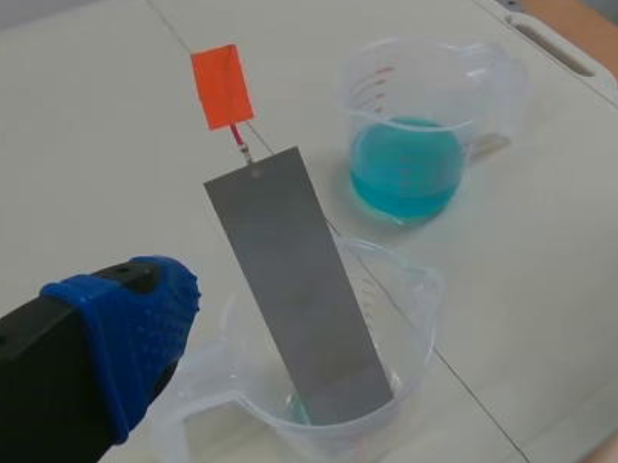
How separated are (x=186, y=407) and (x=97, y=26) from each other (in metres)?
0.418

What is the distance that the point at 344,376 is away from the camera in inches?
11.78

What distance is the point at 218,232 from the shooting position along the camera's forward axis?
0.411 metres

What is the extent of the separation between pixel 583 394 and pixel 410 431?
0.101 metres

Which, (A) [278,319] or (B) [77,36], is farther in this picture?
(B) [77,36]

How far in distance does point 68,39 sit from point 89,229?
220mm

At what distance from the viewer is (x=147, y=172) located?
0.448m

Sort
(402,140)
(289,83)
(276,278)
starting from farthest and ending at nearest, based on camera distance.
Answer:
(289,83)
(402,140)
(276,278)

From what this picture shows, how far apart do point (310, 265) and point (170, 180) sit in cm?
19.2

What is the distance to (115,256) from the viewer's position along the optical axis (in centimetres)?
40.3

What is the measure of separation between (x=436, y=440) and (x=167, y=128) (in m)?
0.305

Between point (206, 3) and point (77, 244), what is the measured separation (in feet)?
0.919

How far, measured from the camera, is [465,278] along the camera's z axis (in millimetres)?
373

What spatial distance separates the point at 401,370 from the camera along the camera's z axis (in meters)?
0.338

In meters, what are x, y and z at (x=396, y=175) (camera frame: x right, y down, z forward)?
(0.055, -0.035, 0.377)

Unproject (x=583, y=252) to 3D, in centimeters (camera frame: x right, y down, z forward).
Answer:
(18.0, 1.3, 37.9)

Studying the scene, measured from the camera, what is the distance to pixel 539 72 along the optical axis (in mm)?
494

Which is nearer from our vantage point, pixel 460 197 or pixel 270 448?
pixel 270 448

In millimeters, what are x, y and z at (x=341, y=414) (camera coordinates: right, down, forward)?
(16, 93, 301)

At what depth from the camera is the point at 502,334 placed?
1.134 ft

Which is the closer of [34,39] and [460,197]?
[460,197]

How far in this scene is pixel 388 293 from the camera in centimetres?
35.6

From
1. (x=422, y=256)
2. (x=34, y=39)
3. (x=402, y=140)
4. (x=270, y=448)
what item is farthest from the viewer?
(x=34, y=39)
